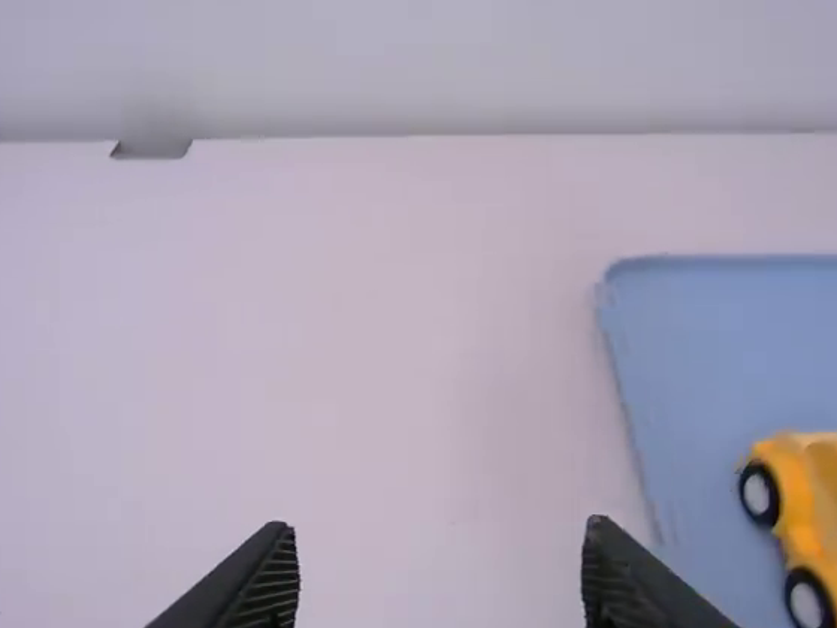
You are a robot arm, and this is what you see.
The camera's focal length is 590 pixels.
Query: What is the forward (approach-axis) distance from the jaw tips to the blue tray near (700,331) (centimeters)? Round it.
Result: 25 cm.
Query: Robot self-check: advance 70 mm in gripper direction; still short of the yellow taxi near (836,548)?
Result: Yes.
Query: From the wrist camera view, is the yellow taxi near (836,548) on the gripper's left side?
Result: No.
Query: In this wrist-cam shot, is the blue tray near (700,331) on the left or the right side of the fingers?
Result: Right.
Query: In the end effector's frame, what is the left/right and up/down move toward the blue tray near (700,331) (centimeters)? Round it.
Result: Right 16 cm, then down 8 cm.
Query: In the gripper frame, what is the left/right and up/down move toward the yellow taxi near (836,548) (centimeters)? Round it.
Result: Right 16 cm, then down 10 cm.
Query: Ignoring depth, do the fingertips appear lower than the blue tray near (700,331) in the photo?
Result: Yes.
